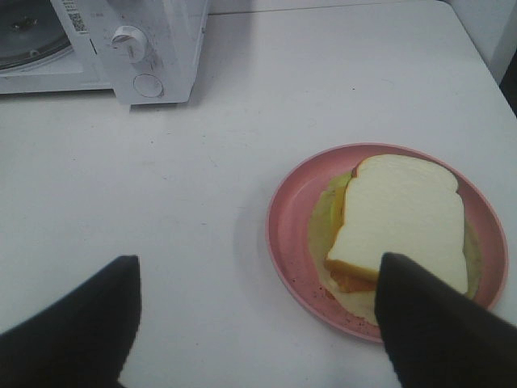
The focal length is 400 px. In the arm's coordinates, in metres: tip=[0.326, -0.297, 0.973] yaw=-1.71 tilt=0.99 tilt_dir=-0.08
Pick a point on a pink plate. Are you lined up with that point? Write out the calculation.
Pink plate: pixel (287, 218)
Spot straight below the gripper: below the image
Offset right in the image ≈ 0.017 m
Offset up in the image ≈ 0.161 m
Image right, in the arm's axes = (cos(yaw), sin(yaw)) = (cos(-1.71), sin(-1.71)) = (-0.139, -0.990)
Image up, in the arm's axes = (-sin(yaw), cos(yaw)) = (0.990, -0.139)
Move = offset right × image right + offset up × image up = 0.017 × (-0.139, -0.990) + 0.161 × (0.990, -0.139) = (0.157, -0.039) m
Goal = tip + move = (0.326, -0.297) + (0.157, -0.039) = (0.483, -0.336) m
Distance to move = √(0.157² + (-0.039)²) = 0.162 m
Lined up (within 0.02 m)? 0.162 ≥ 0.02, so no
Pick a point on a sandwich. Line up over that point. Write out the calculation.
Sandwich: pixel (400, 215)
Spot straight below the gripper: below the image
Offset right in the image ≈ 0.113 m
Offset up in the image ≈ 0.134 m
Image right, in the arm's axes = (cos(yaw), sin(yaw)) = (cos(-1.71), sin(-1.71)) = (-0.139, -0.990)
Image up, in the arm's axes = (-sin(yaw), cos(yaw)) = (0.990, -0.139)
Move = offset right × image right + offset up × image up = 0.113 × (-0.139, -0.990) + 0.134 × (0.990, -0.139) = (0.117, -0.130) m
Goal = tip + move = (0.326, -0.297) + (0.117, -0.130) = (0.443, -0.427) m
Distance to move = √(0.117² + (-0.130)²) = 0.175 m
Lined up to begin with (within 0.02 m)? 0.175 ≥ 0.02, so no
